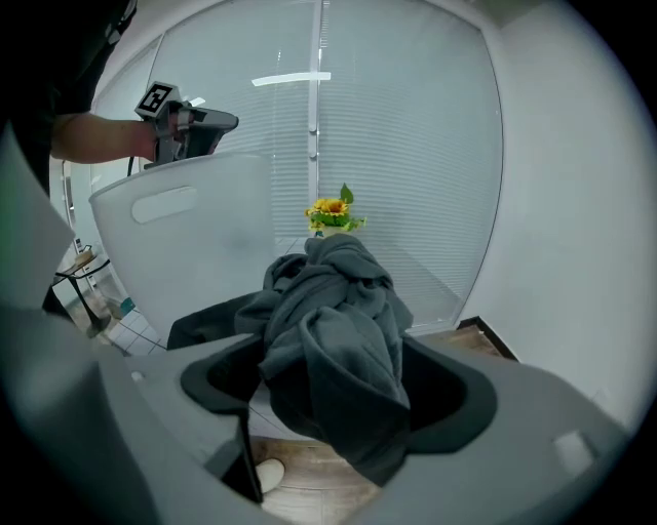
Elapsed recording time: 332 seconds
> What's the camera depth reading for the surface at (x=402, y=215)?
68.8 cm
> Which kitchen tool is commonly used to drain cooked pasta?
A colander
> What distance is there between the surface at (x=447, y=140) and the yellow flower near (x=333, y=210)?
69.5 cm
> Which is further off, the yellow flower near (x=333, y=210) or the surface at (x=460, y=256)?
the surface at (x=460, y=256)
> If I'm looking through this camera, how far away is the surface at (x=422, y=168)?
59.4 cm
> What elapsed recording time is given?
The elapsed recording time is 332 seconds.
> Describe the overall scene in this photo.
A gripper camera looks down on a bunched-up dark grey cloth between the gripper's jaws, in a room with frosted glass panels and a white wall. Yellow flowers with green leaves stand behind the cloth. On the left, an arm holds another grey device with a black-and-white marker, next to a pale plastic object with a handle slot.
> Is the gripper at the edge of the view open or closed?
At least partly open
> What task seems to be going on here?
Handling a dark grey cloth
